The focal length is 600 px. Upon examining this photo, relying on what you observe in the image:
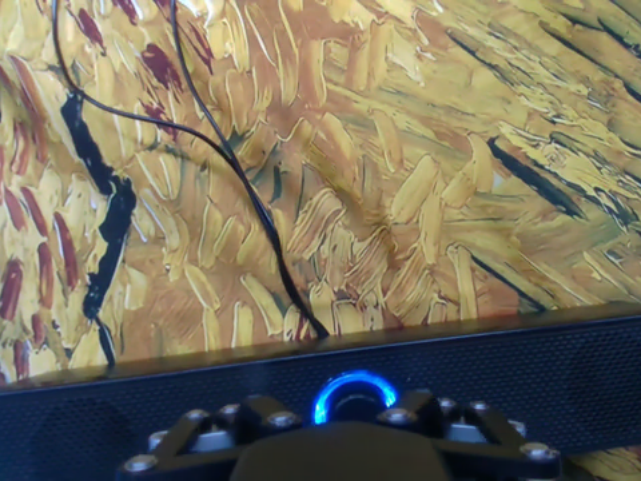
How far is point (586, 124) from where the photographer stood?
12.71 inches

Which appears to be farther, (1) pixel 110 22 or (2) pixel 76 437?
(1) pixel 110 22

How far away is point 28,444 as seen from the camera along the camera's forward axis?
25.8 cm

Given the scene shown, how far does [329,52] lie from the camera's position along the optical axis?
1.057ft

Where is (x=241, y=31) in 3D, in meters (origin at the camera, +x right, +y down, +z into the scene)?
(-0.042, -0.111, 0.322)

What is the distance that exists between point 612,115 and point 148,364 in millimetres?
274

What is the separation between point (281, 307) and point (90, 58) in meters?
0.16

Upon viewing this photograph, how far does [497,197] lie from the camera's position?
0.32m

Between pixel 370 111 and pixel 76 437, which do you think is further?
pixel 370 111

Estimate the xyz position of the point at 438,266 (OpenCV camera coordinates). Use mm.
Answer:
(63, 14, 318)

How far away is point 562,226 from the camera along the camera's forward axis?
12.59 inches

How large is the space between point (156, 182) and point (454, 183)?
0.16 m

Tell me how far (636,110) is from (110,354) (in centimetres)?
30.8

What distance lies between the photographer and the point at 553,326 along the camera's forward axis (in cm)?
26.3

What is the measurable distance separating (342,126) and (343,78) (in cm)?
2.6

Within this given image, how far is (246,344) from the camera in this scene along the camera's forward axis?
0.31 metres

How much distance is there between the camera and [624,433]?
10.35 inches

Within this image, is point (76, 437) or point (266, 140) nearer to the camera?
point (76, 437)

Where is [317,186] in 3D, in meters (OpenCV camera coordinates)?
(-0.002, -0.028, 0.317)

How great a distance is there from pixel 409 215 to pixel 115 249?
153mm

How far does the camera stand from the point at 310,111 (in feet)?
1.05
